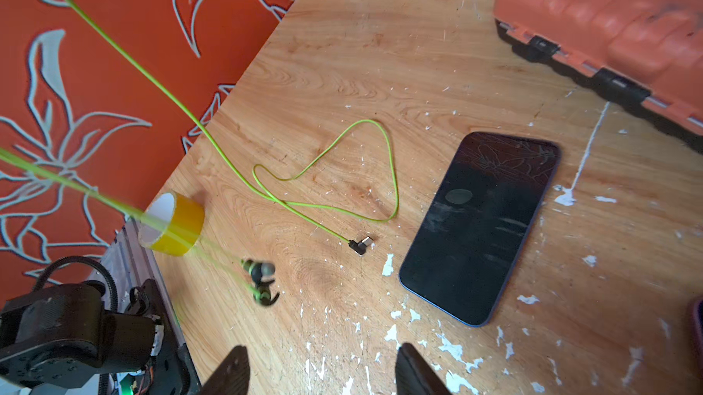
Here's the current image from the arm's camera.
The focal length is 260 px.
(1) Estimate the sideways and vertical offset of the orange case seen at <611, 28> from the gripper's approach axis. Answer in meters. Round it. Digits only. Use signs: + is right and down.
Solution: [+0.18, -0.11]
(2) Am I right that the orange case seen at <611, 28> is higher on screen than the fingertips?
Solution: yes
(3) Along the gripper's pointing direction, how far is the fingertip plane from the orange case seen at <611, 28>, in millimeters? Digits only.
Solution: 138
